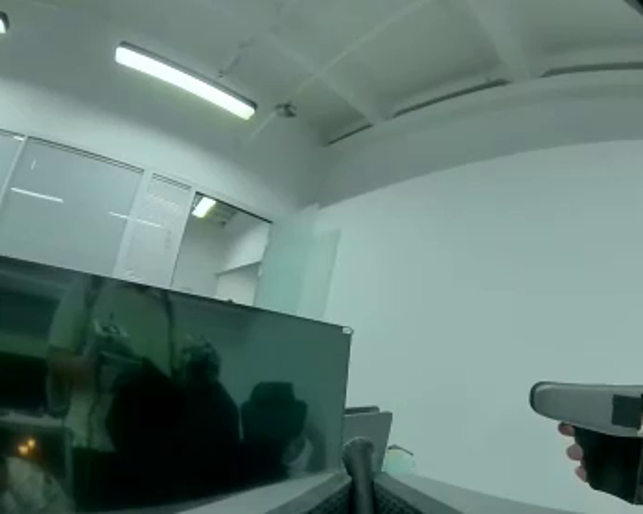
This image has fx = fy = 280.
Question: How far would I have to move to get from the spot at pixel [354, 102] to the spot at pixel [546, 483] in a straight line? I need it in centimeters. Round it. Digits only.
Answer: 334

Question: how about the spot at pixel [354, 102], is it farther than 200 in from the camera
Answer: No.

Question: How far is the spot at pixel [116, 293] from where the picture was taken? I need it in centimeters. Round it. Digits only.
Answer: 30

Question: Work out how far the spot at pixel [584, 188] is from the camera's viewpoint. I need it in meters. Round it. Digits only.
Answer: 1.17

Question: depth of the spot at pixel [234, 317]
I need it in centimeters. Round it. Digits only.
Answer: 39

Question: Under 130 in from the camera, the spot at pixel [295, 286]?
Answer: Yes.

